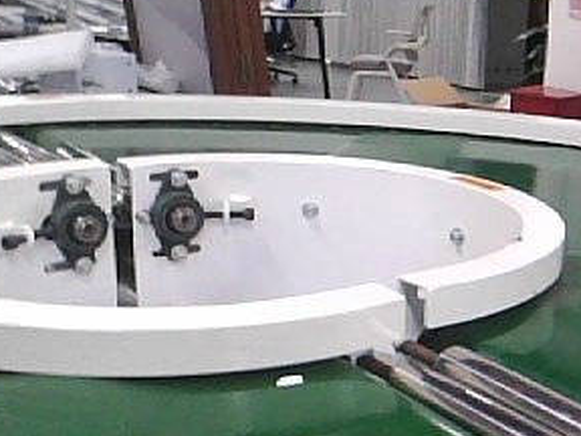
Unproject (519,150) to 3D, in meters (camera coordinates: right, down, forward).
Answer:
(0.359, -0.108, 1.539)

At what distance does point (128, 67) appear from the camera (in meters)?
2.12

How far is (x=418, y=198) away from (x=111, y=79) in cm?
111.2

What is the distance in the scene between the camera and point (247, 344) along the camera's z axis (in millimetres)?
650

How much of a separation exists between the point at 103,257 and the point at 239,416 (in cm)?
54.6

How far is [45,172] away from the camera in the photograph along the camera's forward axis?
1078mm

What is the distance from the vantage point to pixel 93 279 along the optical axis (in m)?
1.12

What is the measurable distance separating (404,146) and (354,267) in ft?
1.48

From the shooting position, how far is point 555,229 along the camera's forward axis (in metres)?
0.87

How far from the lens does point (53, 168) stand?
42.92 inches

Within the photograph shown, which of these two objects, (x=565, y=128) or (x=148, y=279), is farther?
(x=565, y=128)

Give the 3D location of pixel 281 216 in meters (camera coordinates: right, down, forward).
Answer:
(-0.009, -0.001, 1.182)

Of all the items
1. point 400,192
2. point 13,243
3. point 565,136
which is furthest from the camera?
point 565,136

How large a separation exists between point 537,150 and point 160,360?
1.03 metres

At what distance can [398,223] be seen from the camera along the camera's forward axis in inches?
44.46

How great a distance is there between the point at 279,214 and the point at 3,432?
62.9cm

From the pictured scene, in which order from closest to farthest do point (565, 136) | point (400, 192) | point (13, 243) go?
point (13, 243) → point (400, 192) → point (565, 136)

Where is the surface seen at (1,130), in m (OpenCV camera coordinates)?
(-0.417, -0.126, 1.545)

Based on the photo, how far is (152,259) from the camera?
1157 mm

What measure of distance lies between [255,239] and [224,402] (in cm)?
57.0

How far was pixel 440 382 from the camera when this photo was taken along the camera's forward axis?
648mm
